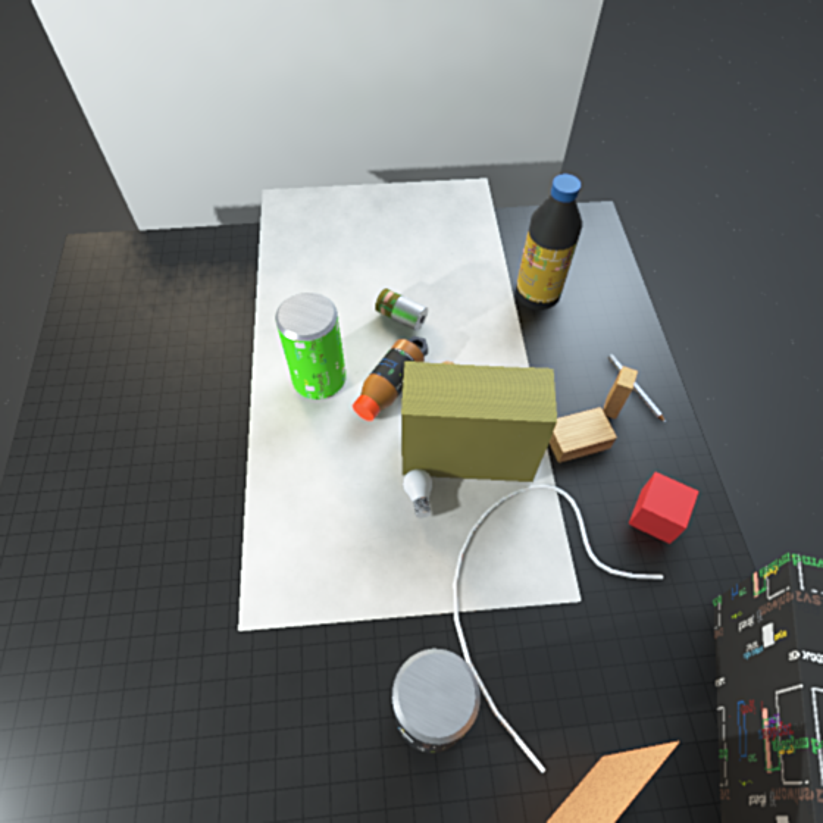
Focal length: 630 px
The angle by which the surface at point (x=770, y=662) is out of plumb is 0 degrees.
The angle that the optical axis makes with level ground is 59 degrees.
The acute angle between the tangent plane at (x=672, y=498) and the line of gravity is 90 degrees.
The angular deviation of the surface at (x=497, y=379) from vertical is 90 degrees.
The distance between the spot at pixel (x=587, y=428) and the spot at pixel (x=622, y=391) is 5.5 cm.
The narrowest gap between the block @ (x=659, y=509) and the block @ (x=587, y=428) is 5.8 cm.
